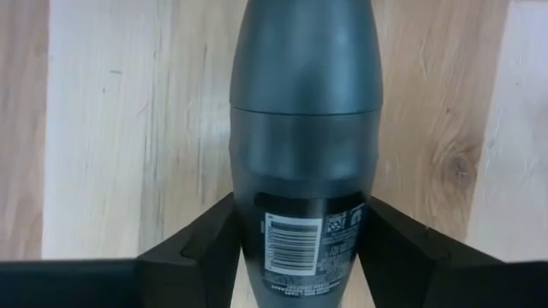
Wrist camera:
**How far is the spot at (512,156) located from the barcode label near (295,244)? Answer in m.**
They're about 0.089m apart.

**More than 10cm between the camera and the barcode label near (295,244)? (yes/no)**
no

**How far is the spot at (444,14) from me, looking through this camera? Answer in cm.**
9.9cm from the camera.

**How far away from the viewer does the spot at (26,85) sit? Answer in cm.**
Roughly 11.3cm from the viewpoint.

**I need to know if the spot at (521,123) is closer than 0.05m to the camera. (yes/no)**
no

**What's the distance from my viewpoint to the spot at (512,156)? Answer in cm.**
That's 10.2cm.

